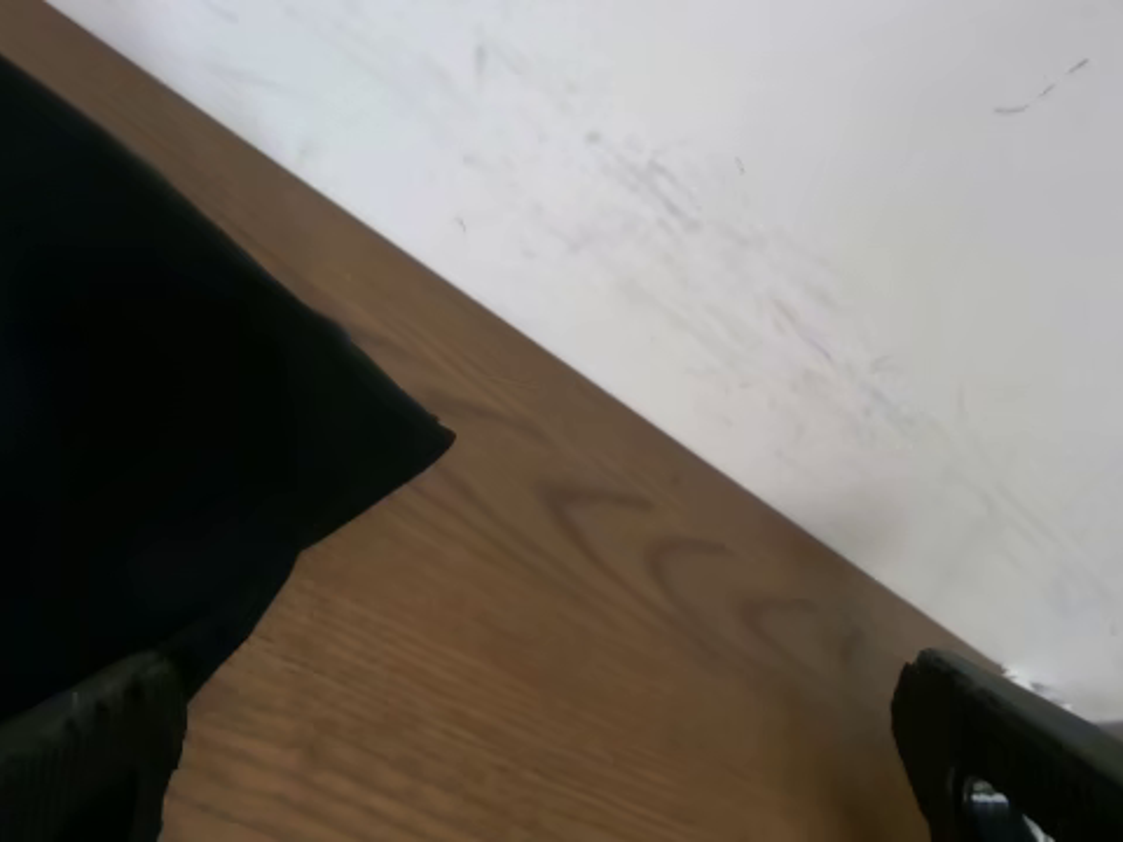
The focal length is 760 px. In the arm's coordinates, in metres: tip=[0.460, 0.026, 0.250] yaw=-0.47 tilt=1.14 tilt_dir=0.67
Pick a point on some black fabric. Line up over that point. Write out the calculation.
Black fabric: at (24, 445)
Going straight down, the gripper lands at: (42, 785)
Offset right in the image ~ -0.048 m
Offset up in the image ~ 0.089 m
Image right, in the arm's axes = (cos(yaw), sin(yaw)) = (cos(-0.47), sin(-0.47)) = (0.892, -0.453)
Image up, in the arm's axes = (-sin(yaw), cos(yaw)) = (0.453, 0.892)
Move = offset right * image right + offset up * image up = -0.048 * (0.892, -0.453) + 0.089 * (0.453, 0.892) = (-0.002, 0.101) m
New position = tip + move = (0.460, 0.026) + (-0.002, 0.101) = (0.458, 0.127) m
Distance to move = sqrt((-0.002)**2 + 0.101**2) = 0.101 m
Lined up before the move (within 0.02 m)? 0.101 >= 0.02, so no
